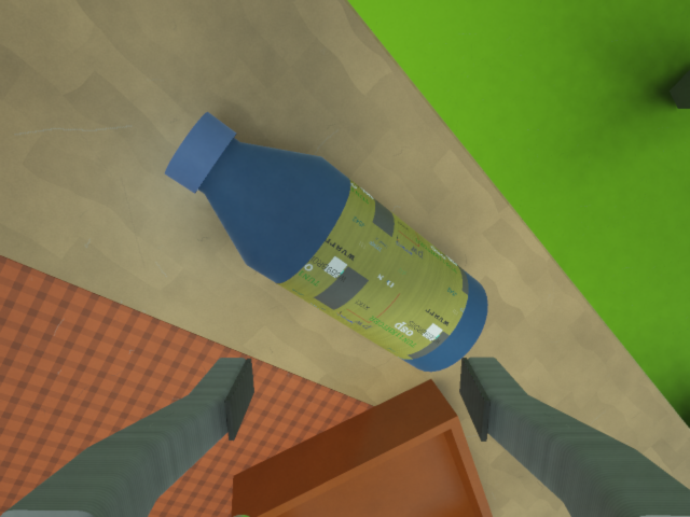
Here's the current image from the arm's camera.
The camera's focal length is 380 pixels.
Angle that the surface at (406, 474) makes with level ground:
0°
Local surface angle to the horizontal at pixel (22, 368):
0°
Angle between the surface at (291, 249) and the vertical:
76°
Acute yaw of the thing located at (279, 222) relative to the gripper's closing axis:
39°
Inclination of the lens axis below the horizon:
67°
